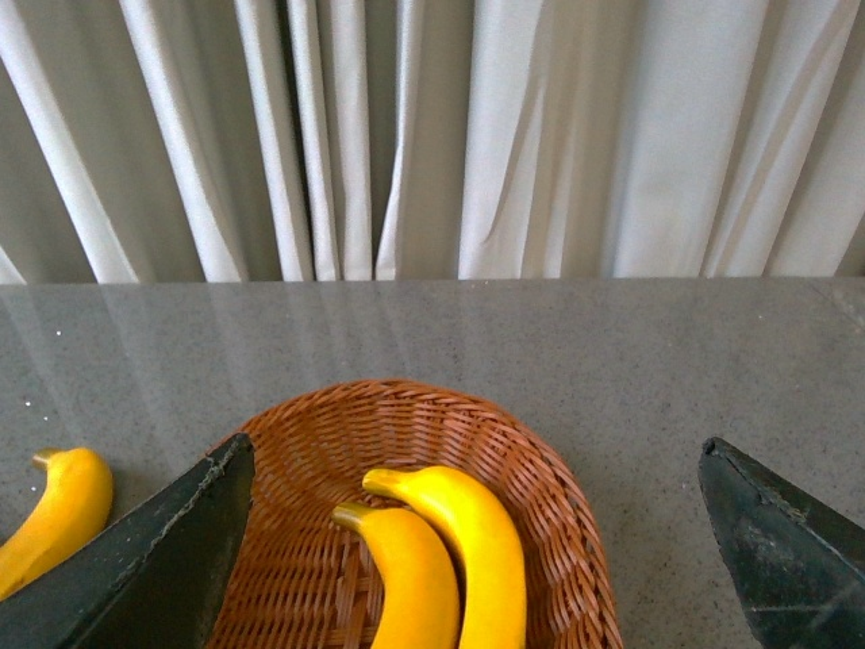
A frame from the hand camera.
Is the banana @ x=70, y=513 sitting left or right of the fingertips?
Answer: left
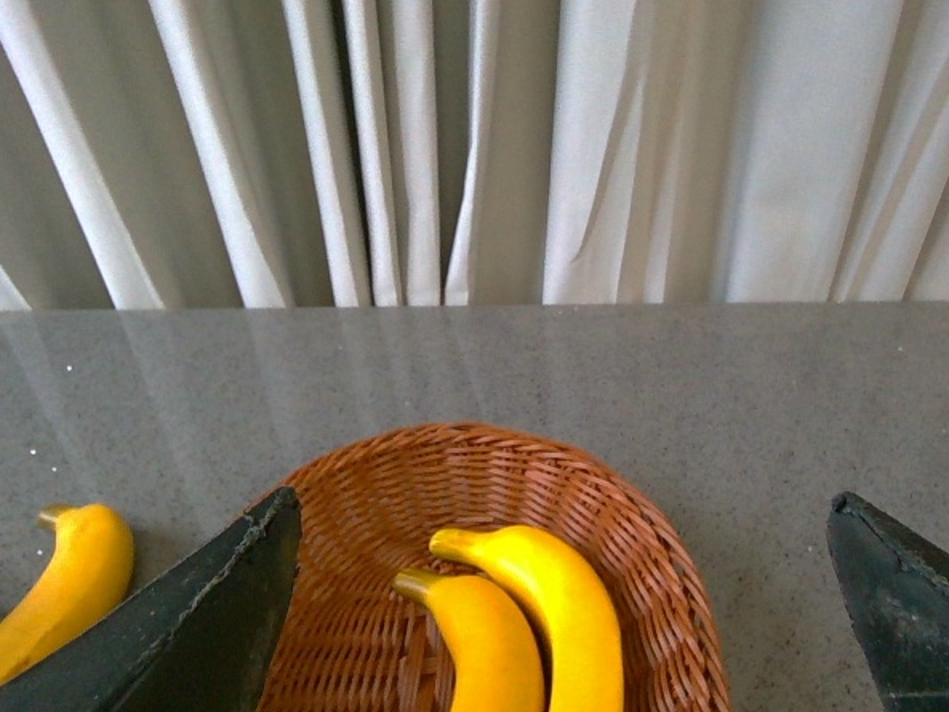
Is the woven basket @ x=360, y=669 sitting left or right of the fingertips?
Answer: left
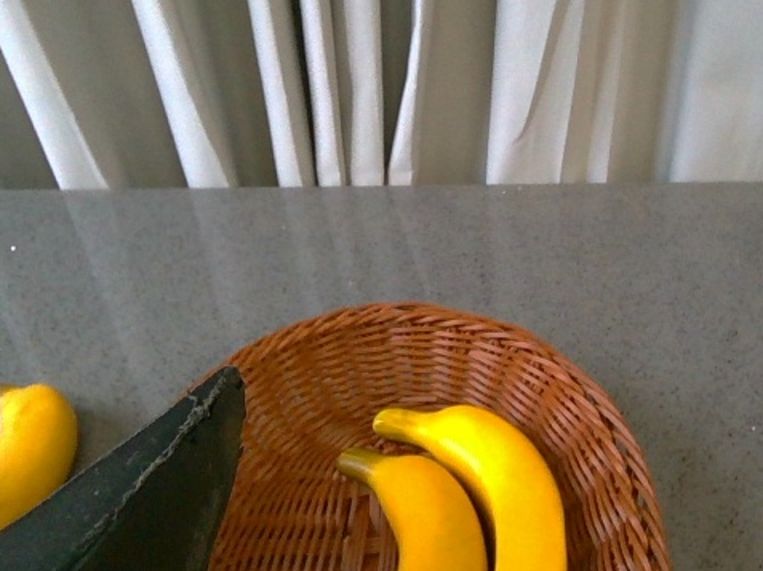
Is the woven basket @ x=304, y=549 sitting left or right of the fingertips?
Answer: left
